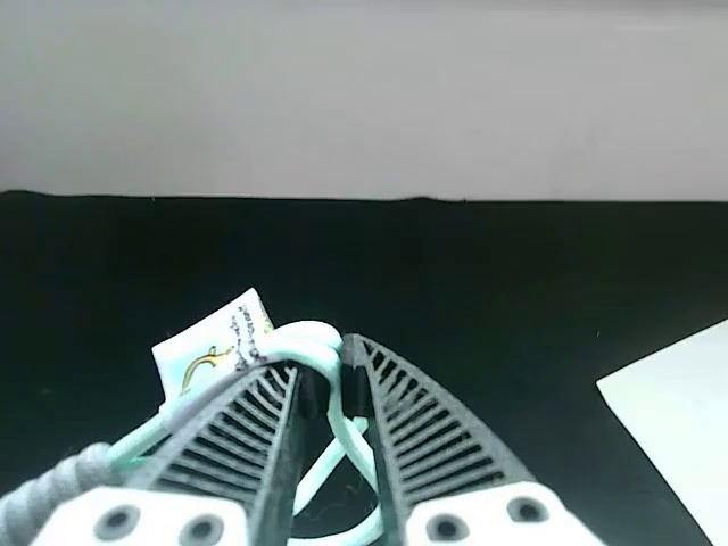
[request] At what distance from the camera does point x=398, y=118 appear, in inches? Round it.
[reply] 20 inches
[request] I'd like the distance from the camera to the pale wall @ x=365, y=91. Use inches. Round it.
[reply] 19 inches
[request] dist the pale wall @ x=365, y=91 to the white sheet @ x=670, y=408, in inches? Round it.
[reply] 16 inches
[request] Tell me how far into the scene the white sheet @ x=670, y=408 sits, measured from the camera. Use inches. Round it.
[reply] 18 inches
[request] What distance is point x=622, y=73 from the camera at, in inches? Round it.
[reply] 20 inches
[request] Distance from camera: which is greater, point x=441, y=44 or point x=65, y=246?
[reply] point x=65, y=246
[request] Quick check: how far is point x=65, y=246 from point x=398, y=118, in inches? Round it.
[reply] 15 inches
[request] Distance from point x=441, y=44 to point x=622, y=73, in inches? Round it.
[reply] 7 inches
